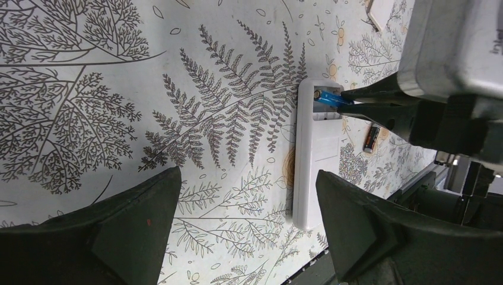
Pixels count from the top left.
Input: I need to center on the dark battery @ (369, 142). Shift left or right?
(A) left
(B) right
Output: (B) right
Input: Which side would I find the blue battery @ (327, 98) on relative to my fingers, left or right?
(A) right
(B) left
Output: (A) right
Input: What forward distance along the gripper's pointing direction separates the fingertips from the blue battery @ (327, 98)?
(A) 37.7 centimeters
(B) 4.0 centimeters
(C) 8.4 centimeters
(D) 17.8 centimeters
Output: (C) 8.4 centimeters
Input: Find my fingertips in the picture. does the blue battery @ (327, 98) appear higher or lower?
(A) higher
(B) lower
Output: (A) higher
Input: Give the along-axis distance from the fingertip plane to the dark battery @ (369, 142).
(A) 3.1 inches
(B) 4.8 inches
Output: (B) 4.8 inches
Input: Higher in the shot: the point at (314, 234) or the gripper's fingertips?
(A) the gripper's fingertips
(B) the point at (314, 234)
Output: (A) the gripper's fingertips
